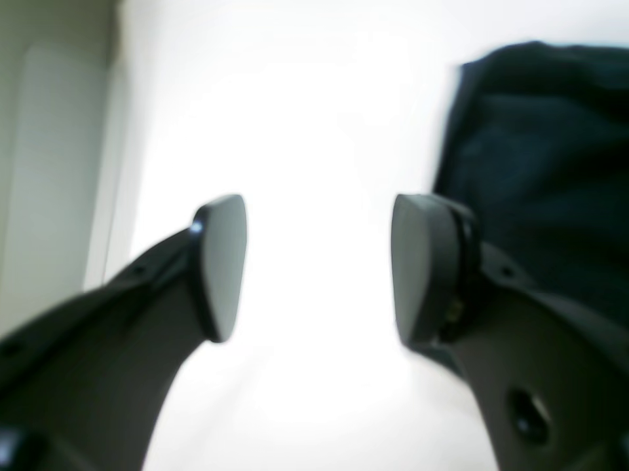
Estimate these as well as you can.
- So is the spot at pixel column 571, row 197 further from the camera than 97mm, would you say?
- Yep.
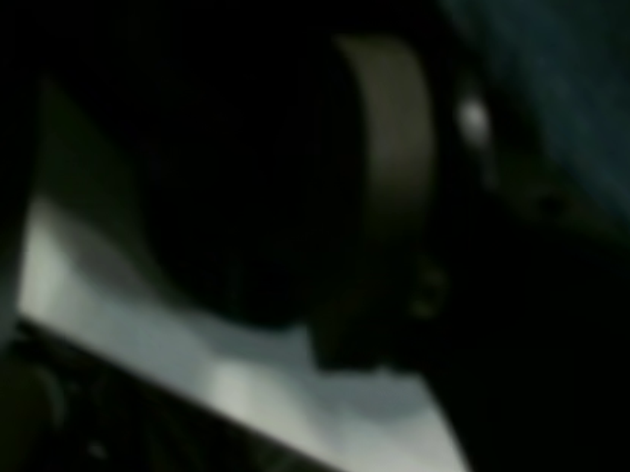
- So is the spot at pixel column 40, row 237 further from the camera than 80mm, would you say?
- Yep.
